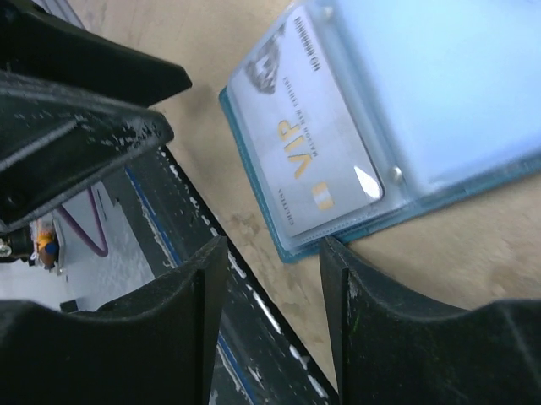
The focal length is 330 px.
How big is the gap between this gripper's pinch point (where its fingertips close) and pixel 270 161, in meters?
0.039

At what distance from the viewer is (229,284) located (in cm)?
22.1

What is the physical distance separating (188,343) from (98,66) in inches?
6.51

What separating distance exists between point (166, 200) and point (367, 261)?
0.622 ft

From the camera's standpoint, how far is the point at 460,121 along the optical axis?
0.096 meters

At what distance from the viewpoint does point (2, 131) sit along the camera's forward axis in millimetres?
125

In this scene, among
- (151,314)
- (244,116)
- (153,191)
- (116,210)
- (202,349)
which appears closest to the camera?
(151,314)

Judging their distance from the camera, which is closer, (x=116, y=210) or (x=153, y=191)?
(x=153, y=191)

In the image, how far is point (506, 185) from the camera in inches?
3.89

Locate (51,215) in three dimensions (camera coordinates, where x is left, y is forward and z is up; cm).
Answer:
(47.4, 69.4, -1.8)

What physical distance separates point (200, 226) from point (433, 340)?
207 mm

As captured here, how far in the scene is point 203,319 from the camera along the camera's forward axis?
98 millimetres

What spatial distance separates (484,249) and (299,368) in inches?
4.63

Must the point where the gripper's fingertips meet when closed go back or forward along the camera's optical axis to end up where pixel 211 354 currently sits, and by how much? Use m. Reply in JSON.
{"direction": "back", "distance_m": 0.037}

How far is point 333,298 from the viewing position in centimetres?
11.5

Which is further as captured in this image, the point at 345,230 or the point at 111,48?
the point at 111,48

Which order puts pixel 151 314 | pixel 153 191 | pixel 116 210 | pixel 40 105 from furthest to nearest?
pixel 116 210 → pixel 153 191 → pixel 40 105 → pixel 151 314

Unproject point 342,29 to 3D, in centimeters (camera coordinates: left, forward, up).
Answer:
(-2.5, 12.2, 6.6)

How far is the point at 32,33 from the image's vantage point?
0.544 ft

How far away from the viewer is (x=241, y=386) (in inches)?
8.74

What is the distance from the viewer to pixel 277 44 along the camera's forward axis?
14.7 centimetres

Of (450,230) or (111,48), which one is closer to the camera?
(450,230)

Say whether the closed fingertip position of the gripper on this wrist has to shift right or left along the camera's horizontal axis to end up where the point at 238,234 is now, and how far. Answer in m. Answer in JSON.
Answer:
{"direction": "left", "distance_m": 0.023}

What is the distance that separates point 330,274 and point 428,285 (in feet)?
0.119

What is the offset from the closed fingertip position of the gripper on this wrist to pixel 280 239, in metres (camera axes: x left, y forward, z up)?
(-0.003, 0.017, 0.000)

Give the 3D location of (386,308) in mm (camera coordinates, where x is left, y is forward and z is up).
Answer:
(-23, 68, -21)

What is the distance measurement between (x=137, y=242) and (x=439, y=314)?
0.318 meters
